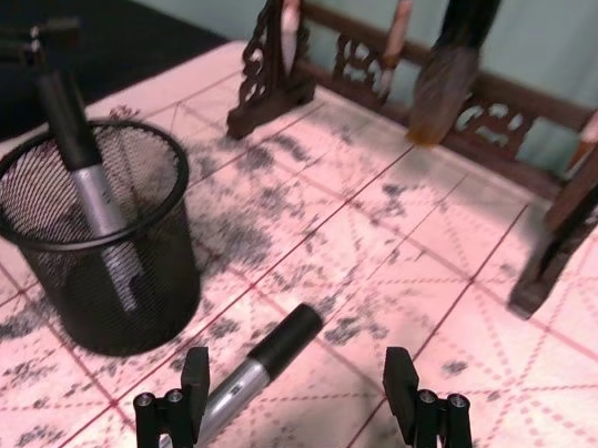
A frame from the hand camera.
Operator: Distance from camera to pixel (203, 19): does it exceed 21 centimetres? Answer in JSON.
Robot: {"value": true}
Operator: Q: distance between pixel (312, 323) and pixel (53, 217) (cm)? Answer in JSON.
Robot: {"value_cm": 16}
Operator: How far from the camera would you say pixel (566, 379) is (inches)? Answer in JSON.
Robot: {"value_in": 10}
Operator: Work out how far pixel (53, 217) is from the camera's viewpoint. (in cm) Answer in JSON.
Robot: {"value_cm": 24}
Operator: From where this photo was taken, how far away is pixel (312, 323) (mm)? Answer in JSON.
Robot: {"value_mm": 260}
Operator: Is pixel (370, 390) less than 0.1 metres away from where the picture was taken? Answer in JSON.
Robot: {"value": false}
